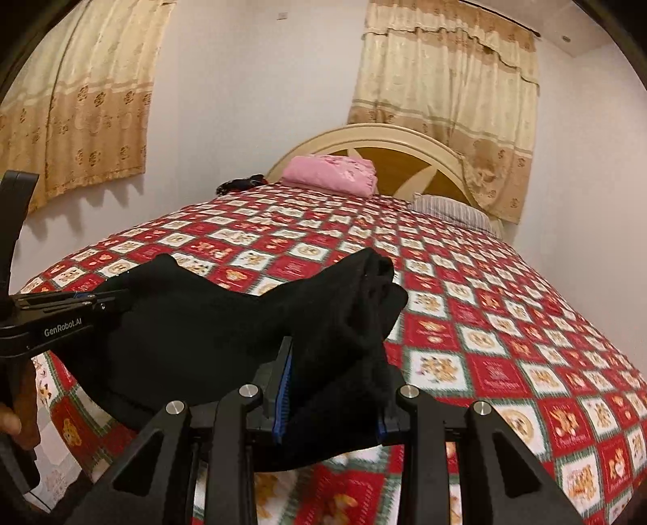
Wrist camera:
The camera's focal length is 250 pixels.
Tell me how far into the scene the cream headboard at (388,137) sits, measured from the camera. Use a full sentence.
The cream headboard at (388,137) lies at roughly 1576 mm from the camera.
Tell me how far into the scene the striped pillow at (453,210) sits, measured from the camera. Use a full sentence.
The striped pillow at (453,210) lies at roughly 1397 mm from the camera.
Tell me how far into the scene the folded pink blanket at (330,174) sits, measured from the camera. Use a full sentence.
The folded pink blanket at (330,174) lies at roughly 1434 mm from the camera.
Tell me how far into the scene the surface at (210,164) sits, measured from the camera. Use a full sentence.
The surface at (210,164) lies at roughly 1860 mm from the camera.
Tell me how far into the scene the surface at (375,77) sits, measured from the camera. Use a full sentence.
The surface at (375,77) lies at roughly 1404 mm from the camera.
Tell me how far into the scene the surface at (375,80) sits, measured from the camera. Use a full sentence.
The surface at (375,80) lies at roughly 1415 mm from the camera.
